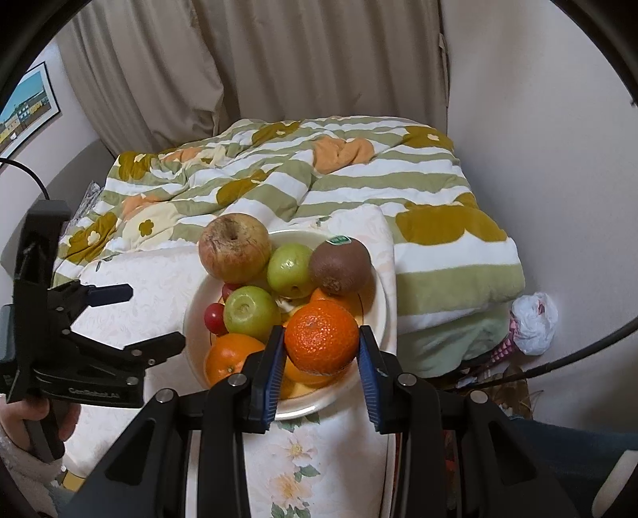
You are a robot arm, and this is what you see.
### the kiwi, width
51 millimetres

